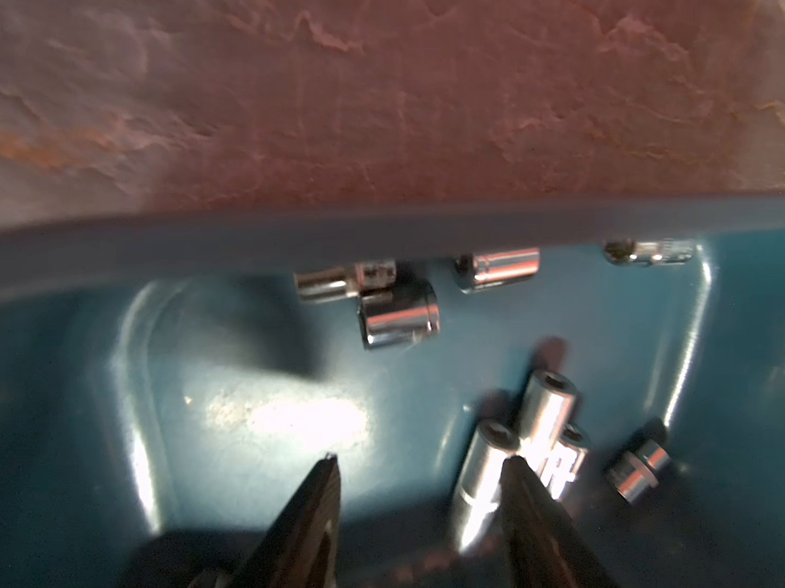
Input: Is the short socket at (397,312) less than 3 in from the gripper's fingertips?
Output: Yes
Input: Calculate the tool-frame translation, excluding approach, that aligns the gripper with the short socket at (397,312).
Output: Left: 0.2 in, up: 1.4 in
